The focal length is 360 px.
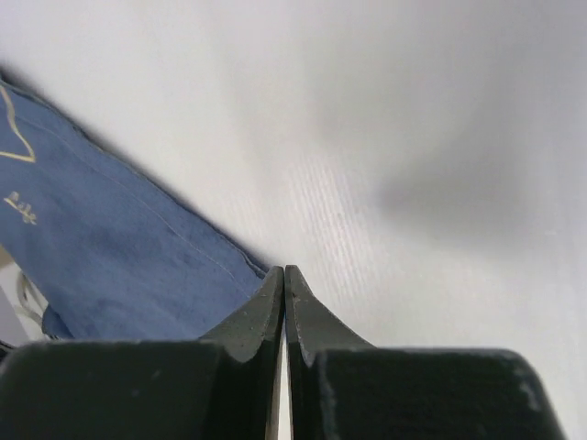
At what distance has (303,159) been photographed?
0.554ft

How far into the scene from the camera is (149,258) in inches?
11.37

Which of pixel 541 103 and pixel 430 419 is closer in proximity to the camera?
pixel 430 419

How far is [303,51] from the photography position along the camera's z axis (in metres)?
0.150

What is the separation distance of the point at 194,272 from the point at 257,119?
0.426 feet

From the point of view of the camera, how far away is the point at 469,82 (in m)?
0.120

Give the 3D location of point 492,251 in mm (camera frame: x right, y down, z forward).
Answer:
(75, 11, 135)

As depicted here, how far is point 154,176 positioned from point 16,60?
0.189 meters

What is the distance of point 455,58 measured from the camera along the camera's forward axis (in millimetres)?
119

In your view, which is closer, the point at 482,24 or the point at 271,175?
the point at 482,24

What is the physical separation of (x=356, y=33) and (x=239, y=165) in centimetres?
8.9

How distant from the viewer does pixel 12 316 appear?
72.0 cm

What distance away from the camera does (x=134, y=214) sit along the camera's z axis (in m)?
0.278

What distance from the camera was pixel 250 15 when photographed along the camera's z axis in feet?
0.519

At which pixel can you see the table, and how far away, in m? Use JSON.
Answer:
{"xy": [413, 137], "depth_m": 0.137}

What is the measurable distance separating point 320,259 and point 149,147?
0.138m

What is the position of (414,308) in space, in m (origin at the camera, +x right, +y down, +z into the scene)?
(0.055, 0.039, 0.163)

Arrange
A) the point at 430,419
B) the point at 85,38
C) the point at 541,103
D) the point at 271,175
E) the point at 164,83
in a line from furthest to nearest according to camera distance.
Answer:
1. the point at 85,38
2. the point at 164,83
3. the point at 271,175
4. the point at 541,103
5. the point at 430,419
